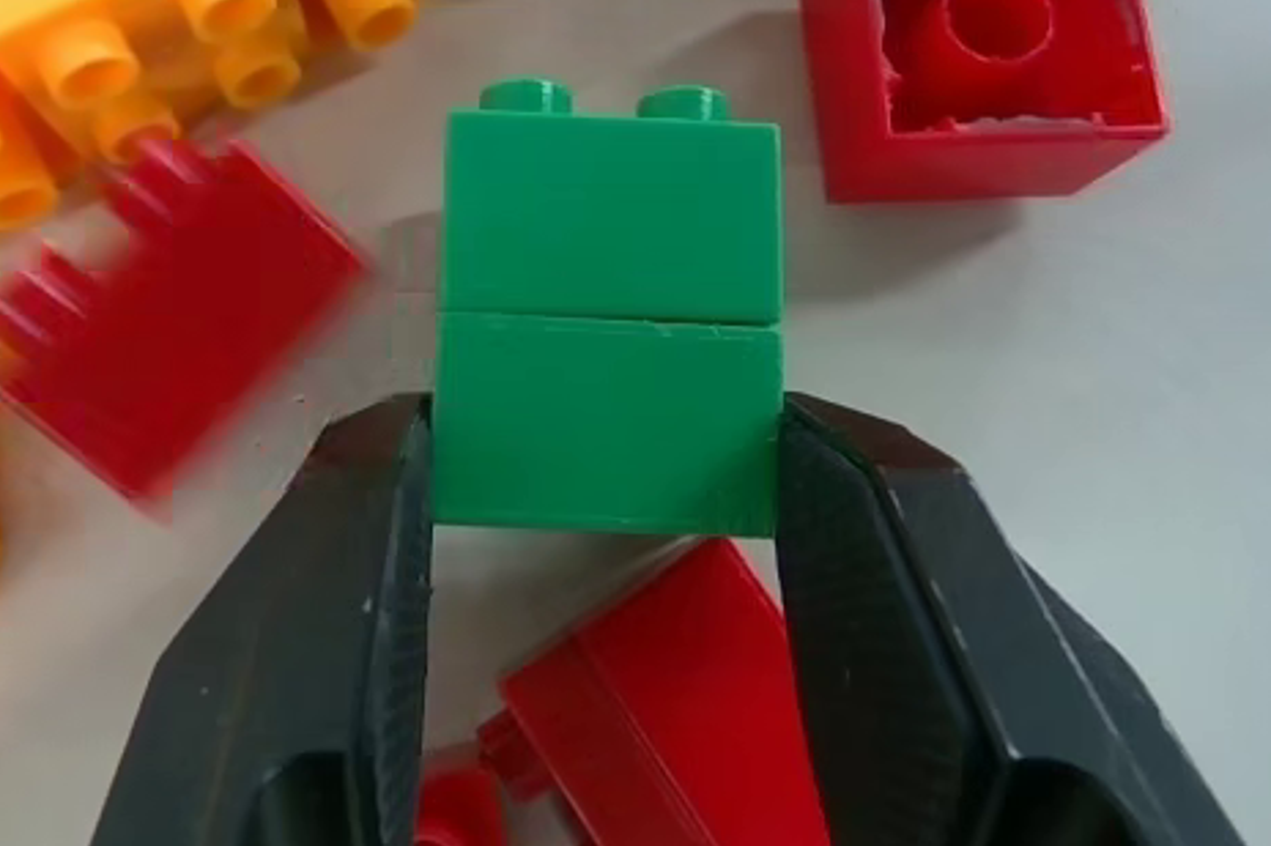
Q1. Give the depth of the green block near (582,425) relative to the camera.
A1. Around 96 millimetres.

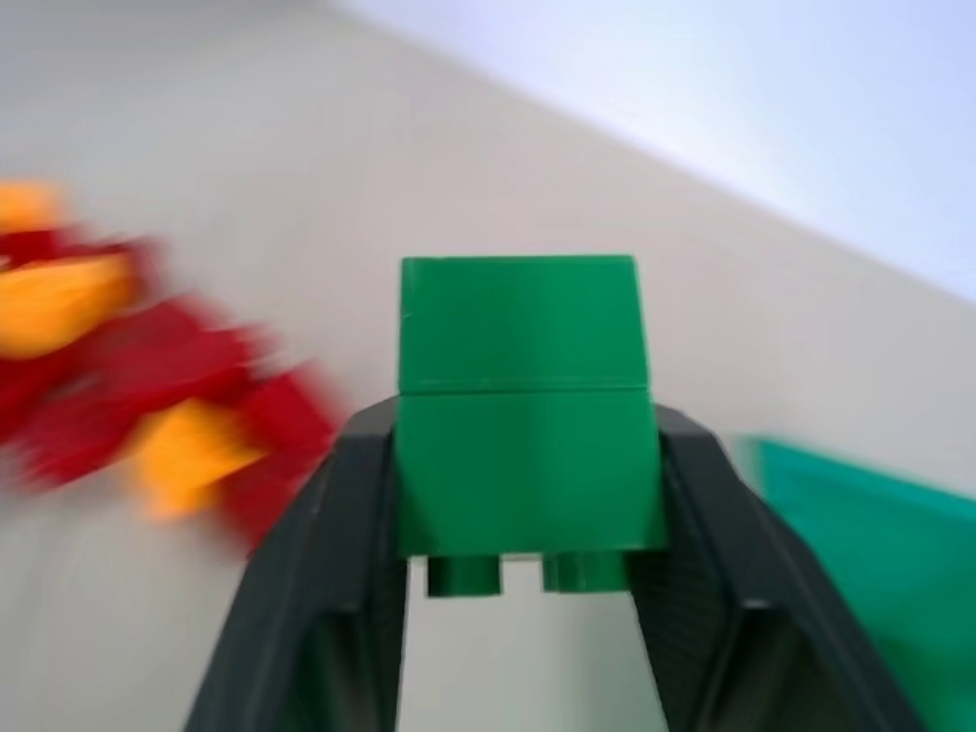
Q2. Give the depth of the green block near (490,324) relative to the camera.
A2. Around 77 millimetres.

